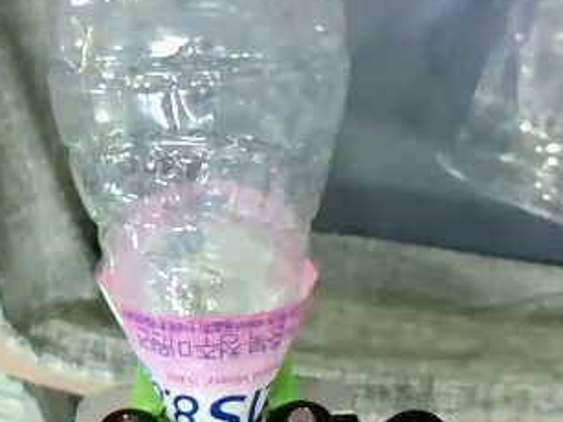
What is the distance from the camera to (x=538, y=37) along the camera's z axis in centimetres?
22.6

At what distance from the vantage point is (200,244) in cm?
10.3

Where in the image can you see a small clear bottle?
(198, 136)

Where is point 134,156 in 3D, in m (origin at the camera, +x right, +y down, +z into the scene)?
(-0.024, -0.009, 0.109)

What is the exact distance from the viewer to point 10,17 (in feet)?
0.699

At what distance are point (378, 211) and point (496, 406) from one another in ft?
0.294

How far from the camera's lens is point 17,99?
0.219 metres

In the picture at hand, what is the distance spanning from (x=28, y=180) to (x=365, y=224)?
13.2cm

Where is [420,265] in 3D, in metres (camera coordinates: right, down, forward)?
(0.058, 0.022, 0.274)

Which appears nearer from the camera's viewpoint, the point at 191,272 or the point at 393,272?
the point at 191,272

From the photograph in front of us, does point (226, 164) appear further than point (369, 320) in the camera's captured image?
No

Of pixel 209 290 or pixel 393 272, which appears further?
pixel 393 272

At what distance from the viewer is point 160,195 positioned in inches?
4.18

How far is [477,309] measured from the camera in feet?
0.894

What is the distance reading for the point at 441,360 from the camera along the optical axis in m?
0.238

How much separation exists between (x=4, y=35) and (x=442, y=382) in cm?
19.3

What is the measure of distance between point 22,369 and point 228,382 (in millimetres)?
276

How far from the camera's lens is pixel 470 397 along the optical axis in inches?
8.78
